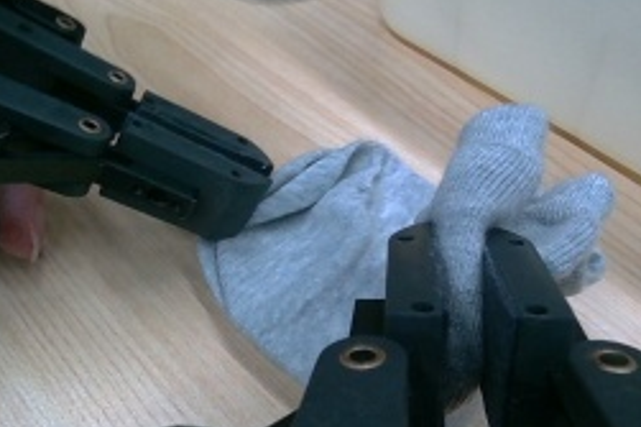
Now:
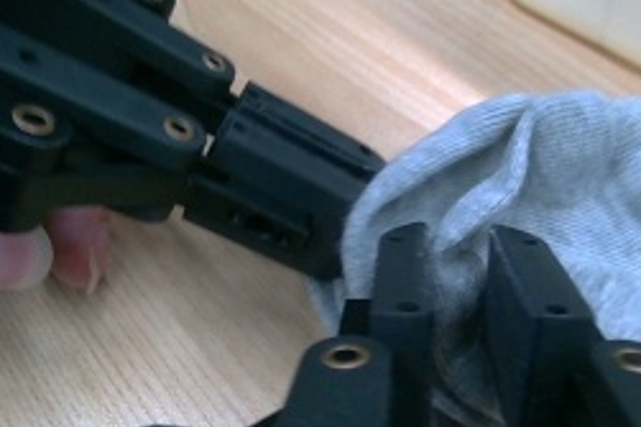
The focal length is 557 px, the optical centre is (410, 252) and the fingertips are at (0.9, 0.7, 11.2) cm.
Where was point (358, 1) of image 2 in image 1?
[261, 31]
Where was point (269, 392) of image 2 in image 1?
[166, 344]
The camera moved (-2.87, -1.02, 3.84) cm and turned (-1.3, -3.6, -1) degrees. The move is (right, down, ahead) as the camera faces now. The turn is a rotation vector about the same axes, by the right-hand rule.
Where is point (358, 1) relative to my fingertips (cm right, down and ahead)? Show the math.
Match in image 1: (261, 31)
Lens distortion: small
With the camera's turn undone = (261, 31) rotated by (1.3, 3.6, 1) degrees = (301, 17)
Shift in x = 301 - 358 = -57 px
Pixels from centre = 301 - 410 = -109 px
Depth = (focal length * move right - pixels from centre * move ahead) / shift = (557 * (-2.87) - (-109) * 3.84) / (-57) = (-1598.59 - (-418.56)) / (-57) = -1180.03 / (-57) = 20.7 cm
Right of the camera = (x - centre x) * depth / focal length = (358 - 410) * 20.7 / 557 = -1.9 cm
Down from the camera = (y - centre y) * depth / focal length = (1 - 252) * 20.7 / 557 = -9.3 cm
From the fingertips = (right, down, depth) - fingertips = (-1.9, -9.3, 20.7) - (0.9, 0.7, 11.2) = (-2.8, -10.0, 9.5) cm
If I closed now, would that point be between the fingertips? no
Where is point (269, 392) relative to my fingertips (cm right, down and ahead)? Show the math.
Match in image 1: (166, 344)
Lens distortion: small
With the camera's turn undone = (166, 344) rotated by (1.3, 3.6, 1) degrees = (206, 325)
Shift in y = 325 - 392 = -67 px
Pixels from centre = 325 - 252 = 73 px
Depth = (focal length * move down - pixels from centre * move ahead) / shift = (557 * (-1.02) - 73 * 3.84) / (-67) = (-568.14 - 280.32) / (-67) = -848.46 / (-67) = 12.7 cm
Right of the camera = (x - centre x) * depth / focal length = (269 - 410) * 12.7 / 557 = -3.2 cm
Down from the camera = (y - centre y) * depth / focal length = (392 - 252) * 12.7 / 557 = 3.2 cm
From the fingertips = (right, down, depth) - fingertips = (-3.2, 3.2, 12.7) - (0.9, 0.7, 11.2) = (-4.1, 2.5, 1.5) cm
If I closed now, would that point be between the fingertips? no
